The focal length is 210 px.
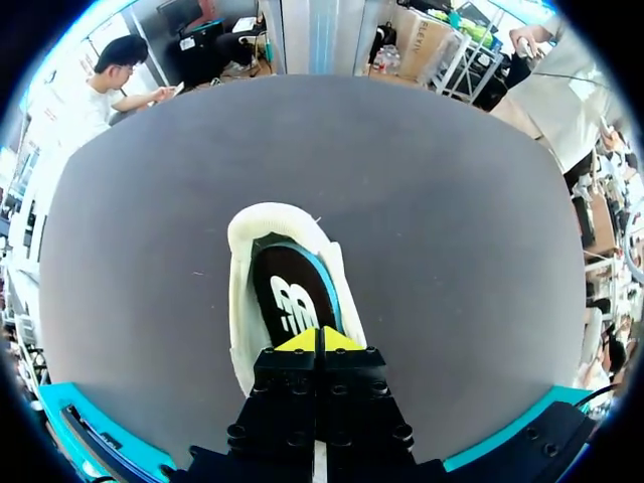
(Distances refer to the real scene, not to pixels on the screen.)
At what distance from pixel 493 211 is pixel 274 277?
0.314 metres

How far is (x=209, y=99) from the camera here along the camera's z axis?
0.272 m

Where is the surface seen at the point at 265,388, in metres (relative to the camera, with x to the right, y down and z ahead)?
(-0.020, 0.051, 0.062)

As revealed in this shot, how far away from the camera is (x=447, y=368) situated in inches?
7.35

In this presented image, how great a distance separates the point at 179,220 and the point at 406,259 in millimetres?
268

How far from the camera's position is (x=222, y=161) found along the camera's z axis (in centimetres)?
23.9

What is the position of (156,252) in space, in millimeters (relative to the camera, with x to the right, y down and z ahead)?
(-204, 7, 208)

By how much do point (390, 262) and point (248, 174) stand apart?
191 millimetres

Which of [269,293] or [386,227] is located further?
[386,227]

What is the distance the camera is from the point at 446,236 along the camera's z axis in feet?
0.735

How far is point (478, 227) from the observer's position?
22.9 centimetres

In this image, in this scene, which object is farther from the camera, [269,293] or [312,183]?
[312,183]

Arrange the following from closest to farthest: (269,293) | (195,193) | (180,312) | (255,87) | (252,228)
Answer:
(252,228), (269,293), (180,312), (195,193), (255,87)

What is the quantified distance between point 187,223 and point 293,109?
0.705ft

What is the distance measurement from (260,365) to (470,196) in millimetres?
311

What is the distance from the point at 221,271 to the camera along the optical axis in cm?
20.7

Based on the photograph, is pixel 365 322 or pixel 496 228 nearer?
pixel 365 322

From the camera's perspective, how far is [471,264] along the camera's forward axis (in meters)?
0.217

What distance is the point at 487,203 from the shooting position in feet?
0.785

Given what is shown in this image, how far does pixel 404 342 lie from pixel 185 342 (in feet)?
0.782

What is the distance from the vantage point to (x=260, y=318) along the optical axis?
0.448 feet

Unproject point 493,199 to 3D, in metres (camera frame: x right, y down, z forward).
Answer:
(0.266, -0.071, 0.242)

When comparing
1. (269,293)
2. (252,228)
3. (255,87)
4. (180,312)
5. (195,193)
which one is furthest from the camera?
(255,87)
